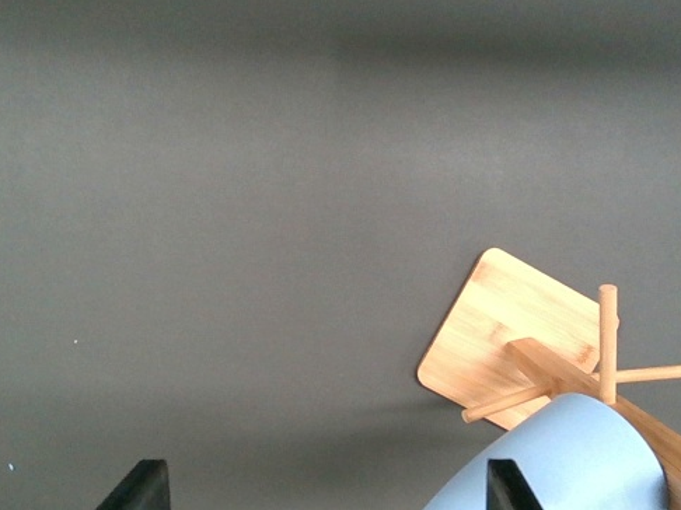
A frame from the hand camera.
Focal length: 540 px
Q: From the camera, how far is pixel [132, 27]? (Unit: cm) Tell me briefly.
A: Roughly 57.6 cm from the viewpoint.
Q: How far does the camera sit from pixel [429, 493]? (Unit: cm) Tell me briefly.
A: Depth: 57.0 cm.
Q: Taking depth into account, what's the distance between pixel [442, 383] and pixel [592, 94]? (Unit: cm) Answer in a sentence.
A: It comes to 33.5 cm.
